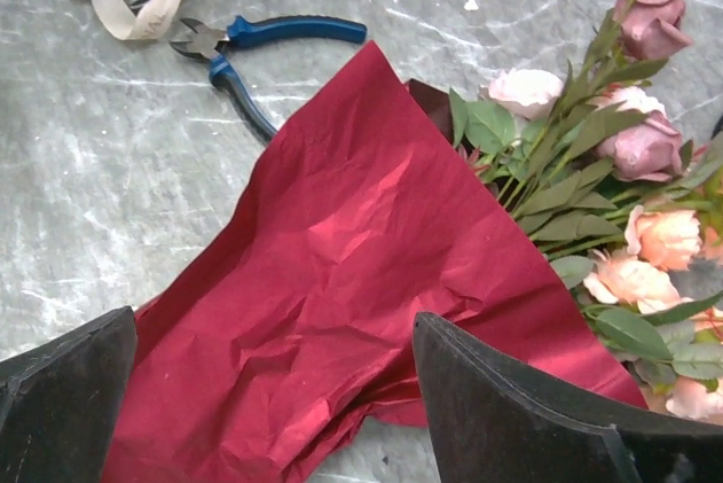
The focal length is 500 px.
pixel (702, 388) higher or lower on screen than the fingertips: lower
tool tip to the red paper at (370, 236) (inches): 6.0
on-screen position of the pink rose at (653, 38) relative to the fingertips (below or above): above
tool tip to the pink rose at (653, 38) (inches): 13.5
